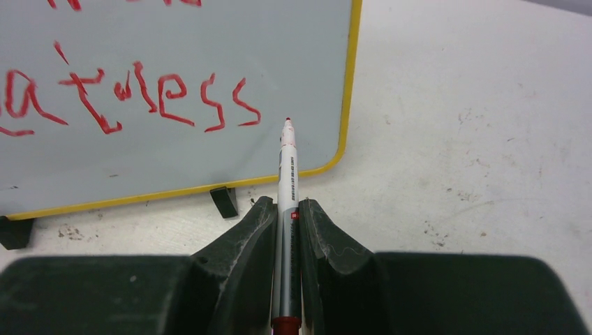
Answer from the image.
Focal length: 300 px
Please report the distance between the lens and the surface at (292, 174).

approximately 15.2 cm

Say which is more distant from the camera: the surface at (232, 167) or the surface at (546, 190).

the surface at (546, 190)

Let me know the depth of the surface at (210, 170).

approximately 23.1 cm

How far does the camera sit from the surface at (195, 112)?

approximately 19.7 cm

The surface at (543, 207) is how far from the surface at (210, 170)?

approximately 29.5 cm

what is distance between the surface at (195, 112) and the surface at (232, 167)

approximately 5.3 cm

